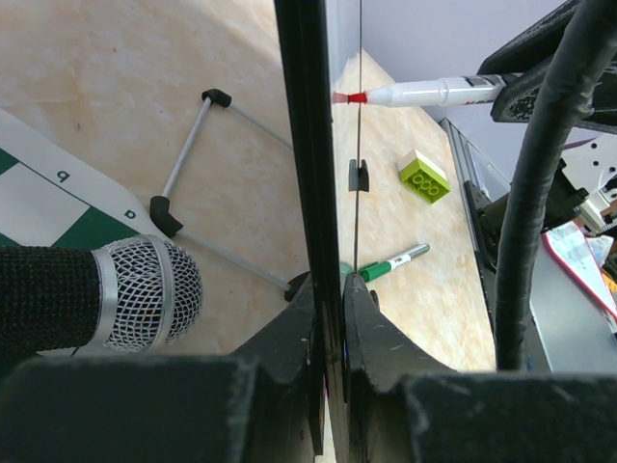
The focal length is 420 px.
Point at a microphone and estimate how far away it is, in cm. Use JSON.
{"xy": [12, 299], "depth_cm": 13.6}
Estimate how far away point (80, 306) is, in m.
0.150
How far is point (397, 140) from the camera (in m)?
0.605
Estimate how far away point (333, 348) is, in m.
0.103
